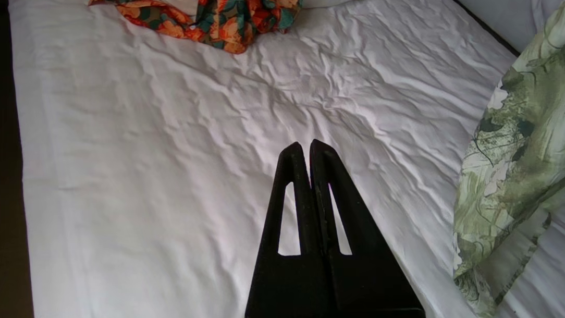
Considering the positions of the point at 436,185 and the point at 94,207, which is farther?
the point at 436,185

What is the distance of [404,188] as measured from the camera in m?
0.600

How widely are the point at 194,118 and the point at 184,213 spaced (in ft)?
0.620

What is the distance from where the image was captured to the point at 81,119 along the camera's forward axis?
55.6cm

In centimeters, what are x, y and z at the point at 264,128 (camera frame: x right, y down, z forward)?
(-3.3, -5.6, 61.8)

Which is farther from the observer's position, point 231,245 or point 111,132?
point 111,132

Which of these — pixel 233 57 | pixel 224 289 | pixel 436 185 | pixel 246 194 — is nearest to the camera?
pixel 224 289

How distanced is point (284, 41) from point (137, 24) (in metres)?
0.320

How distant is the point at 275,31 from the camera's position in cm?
79.4

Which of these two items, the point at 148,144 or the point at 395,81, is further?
the point at 395,81

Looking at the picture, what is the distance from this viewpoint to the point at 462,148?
2.228 feet

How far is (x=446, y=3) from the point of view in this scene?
1005mm

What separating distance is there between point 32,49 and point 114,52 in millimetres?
151

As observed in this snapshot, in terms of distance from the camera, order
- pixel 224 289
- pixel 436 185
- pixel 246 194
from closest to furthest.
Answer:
1. pixel 224 289
2. pixel 246 194
3. pixel 436 185

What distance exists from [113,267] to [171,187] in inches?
5.47

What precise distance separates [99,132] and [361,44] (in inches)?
24.12

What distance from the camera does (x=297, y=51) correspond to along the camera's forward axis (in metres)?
0.770

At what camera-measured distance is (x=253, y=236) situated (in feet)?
1.625

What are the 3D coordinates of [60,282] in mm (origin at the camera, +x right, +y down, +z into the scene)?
(-282, 157, 414)

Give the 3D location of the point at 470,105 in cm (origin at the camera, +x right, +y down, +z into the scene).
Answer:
(42.0, -11.9, 75.4)

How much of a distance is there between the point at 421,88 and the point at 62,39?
2.489 feet

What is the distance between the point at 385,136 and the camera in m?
0.664

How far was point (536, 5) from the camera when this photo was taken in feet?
4.291
